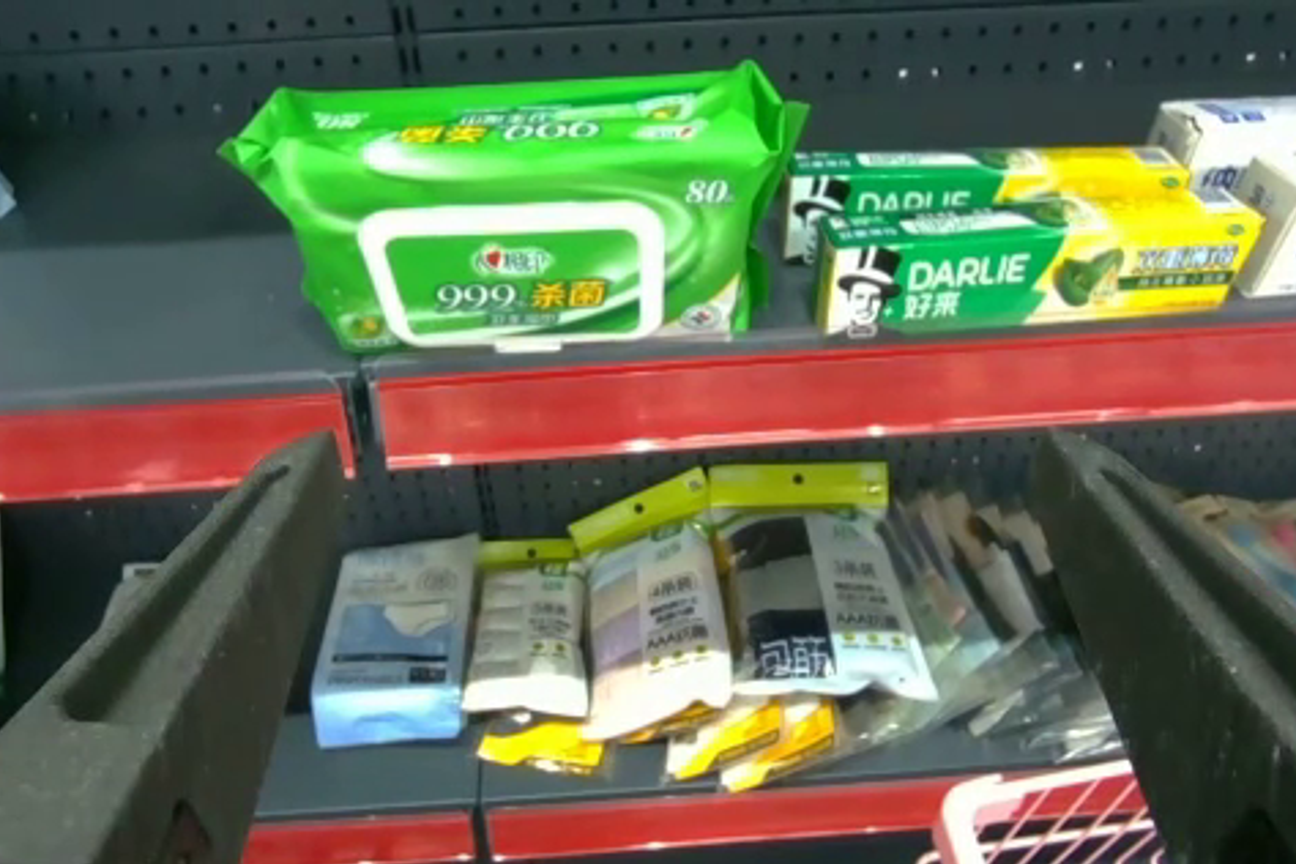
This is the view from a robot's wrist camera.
Looking through the camera, the green wipes pack at pixel <520, 203> is about 0.331 m away.
The green wipes pack at pixel <520, 203> has a width of 0.104 m.
The longest side of the green wipes pack at pixel <520, 203> is approximately 0.180 m.
